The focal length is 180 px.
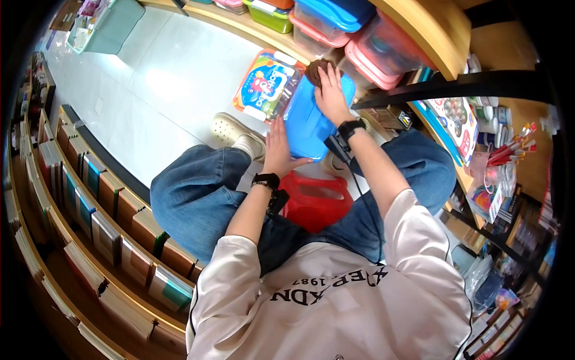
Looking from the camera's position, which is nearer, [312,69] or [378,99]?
[312,69]

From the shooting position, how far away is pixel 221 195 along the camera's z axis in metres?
0.337

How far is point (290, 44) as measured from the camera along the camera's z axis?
52.1cm

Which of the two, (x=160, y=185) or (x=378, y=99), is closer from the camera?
(x=160, y=185)

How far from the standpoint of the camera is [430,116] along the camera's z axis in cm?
33.9

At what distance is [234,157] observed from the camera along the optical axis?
1.560 ft

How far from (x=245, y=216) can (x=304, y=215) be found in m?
0.227

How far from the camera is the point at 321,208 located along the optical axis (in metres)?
0.522

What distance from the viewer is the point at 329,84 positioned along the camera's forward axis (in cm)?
37.8

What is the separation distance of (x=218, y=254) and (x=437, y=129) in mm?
582

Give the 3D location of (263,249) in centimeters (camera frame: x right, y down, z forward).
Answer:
(-4.3, 15.7, 37.6)

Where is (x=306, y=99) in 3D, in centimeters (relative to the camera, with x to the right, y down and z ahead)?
(5.6, -19.6, 43.4)

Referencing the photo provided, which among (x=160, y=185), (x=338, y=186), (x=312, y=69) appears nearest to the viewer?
(x=160, y=185)

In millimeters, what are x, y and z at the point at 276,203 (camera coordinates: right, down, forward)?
(-16, 60, 412)

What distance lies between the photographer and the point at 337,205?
0.555 m

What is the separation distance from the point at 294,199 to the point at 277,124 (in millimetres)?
234

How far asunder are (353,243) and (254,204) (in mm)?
258

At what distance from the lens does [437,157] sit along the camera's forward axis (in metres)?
0.286

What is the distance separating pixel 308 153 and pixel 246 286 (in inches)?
13.36

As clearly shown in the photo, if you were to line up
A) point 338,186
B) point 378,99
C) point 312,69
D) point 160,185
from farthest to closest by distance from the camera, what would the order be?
point 338,186, point 378,99, point 312,69, point 160,185

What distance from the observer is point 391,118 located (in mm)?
489

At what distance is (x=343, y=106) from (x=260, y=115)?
0.951ft

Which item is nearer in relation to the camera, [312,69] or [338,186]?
[312,69]
